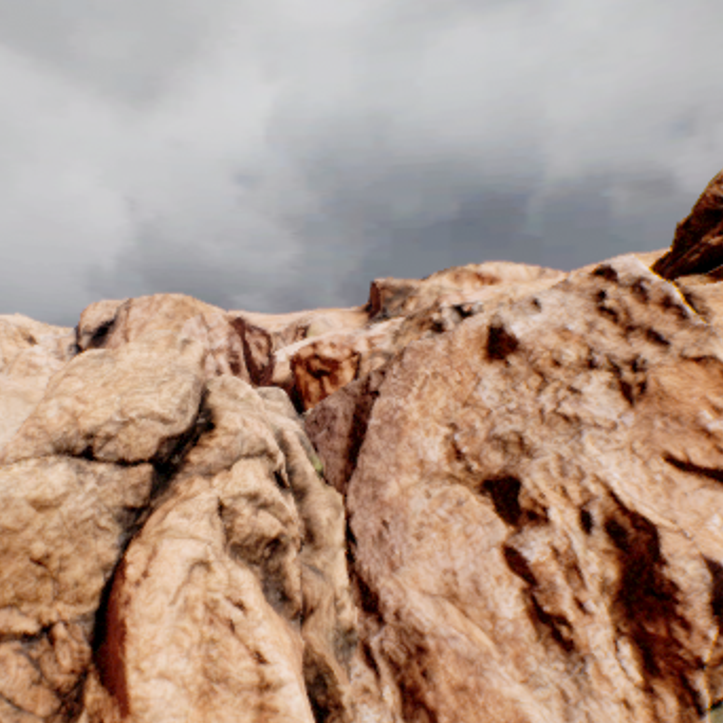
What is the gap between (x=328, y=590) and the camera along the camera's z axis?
844 cm

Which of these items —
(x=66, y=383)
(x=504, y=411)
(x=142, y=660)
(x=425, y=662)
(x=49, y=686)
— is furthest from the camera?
(x=504, y=411)

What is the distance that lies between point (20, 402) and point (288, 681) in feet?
25.9

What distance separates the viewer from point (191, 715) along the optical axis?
6056mm

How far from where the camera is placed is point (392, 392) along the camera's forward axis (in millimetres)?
10372

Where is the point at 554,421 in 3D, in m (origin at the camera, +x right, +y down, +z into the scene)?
(2.47, 0.84, 9.37)

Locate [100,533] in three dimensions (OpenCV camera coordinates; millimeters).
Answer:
(-3181, 2111, 7725)

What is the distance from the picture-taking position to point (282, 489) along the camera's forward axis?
8.31 meters

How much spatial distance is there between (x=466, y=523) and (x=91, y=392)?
5.19 metres

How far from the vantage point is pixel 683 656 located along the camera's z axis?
7602 mm

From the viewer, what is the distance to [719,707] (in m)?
7.98

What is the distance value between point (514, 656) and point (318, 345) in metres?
64.9

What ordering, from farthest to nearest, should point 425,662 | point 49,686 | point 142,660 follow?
point 425,662 > point 49,686 > point 142,660

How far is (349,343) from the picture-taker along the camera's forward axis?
234 feet

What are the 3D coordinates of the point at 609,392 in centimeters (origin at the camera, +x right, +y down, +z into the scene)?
(314, 45, 936)

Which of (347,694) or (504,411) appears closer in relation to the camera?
(347,694)

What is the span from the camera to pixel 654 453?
8737mm

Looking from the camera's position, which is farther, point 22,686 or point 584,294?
point 584,294

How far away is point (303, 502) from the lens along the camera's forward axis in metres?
9.42

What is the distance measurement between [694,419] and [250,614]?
5808 mm

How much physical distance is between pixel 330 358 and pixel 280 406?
59.0 m

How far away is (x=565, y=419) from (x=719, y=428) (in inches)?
66.1

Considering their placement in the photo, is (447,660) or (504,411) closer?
(447,660)
